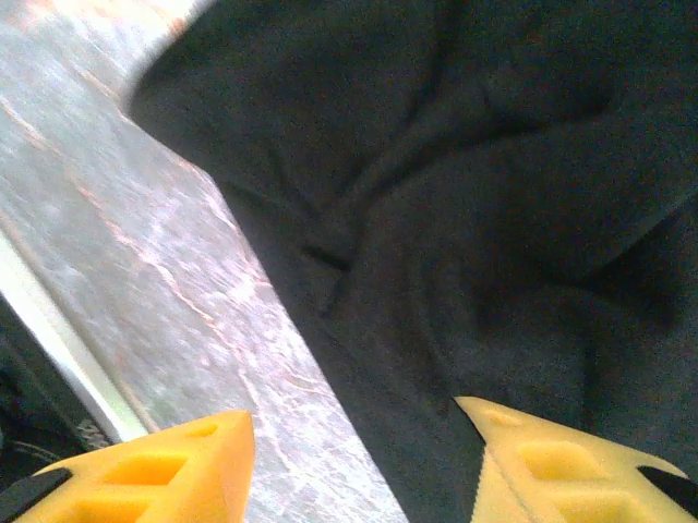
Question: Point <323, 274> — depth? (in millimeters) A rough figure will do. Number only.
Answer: 141

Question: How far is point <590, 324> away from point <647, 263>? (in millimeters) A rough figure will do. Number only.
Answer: 23

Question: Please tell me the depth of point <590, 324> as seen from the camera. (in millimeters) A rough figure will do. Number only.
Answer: 124

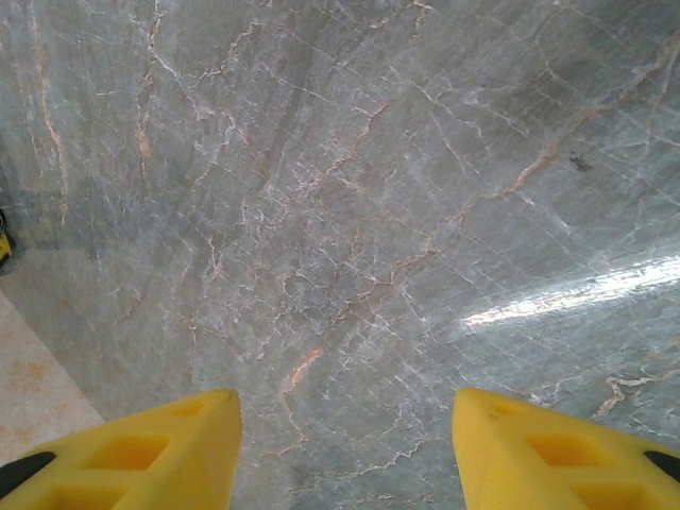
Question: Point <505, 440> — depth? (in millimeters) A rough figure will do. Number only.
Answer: 67

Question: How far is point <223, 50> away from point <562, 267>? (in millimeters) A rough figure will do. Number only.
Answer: 172

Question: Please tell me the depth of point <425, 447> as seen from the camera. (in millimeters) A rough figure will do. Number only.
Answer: 245

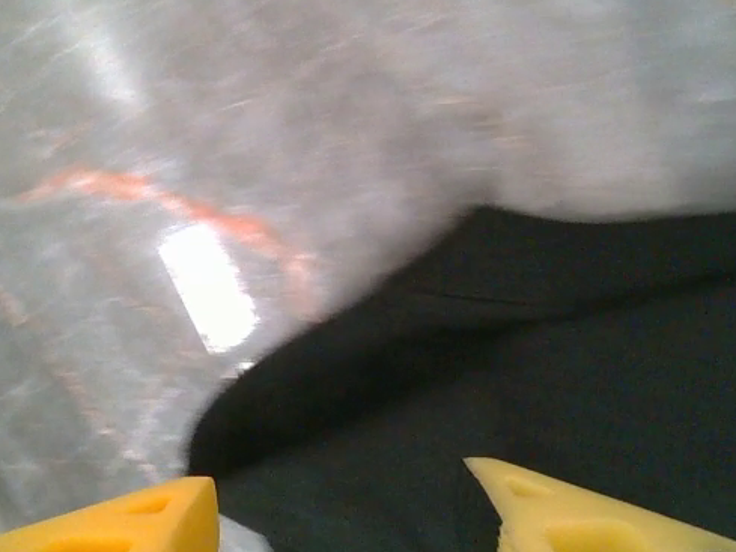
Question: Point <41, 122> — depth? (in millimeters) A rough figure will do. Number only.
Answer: 159

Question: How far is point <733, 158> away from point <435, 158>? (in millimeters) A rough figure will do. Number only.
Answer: 68

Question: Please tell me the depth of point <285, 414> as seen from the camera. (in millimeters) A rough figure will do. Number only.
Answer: 163

